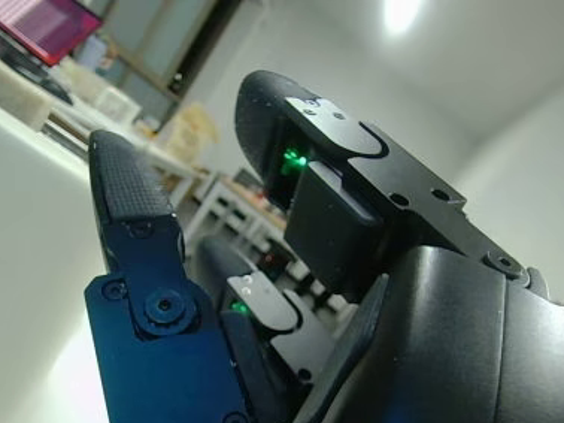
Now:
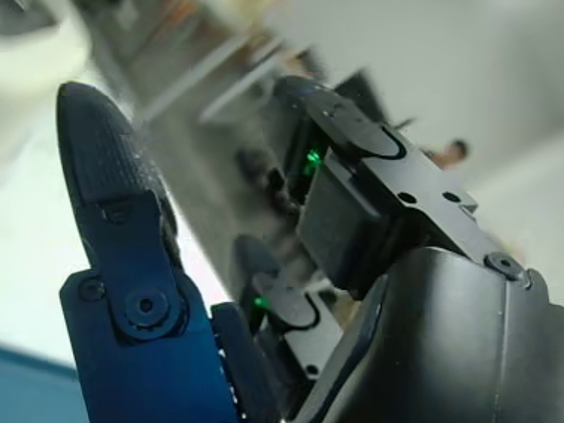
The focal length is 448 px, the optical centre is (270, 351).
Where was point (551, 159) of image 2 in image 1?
[485, 170]
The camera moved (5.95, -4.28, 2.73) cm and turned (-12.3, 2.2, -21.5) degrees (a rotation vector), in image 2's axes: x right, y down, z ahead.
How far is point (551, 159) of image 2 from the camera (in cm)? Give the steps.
Same point in image 1: (485, 170)
Lens distortion: small
Without the rotation = (485, 170) rotated by (12.3, -2.2, 21.5) degrees = (557, 154)
Disparity in x = 557 - 551 = 6 px, too small to triangulate
Estimated depth ~ 365.8 cm
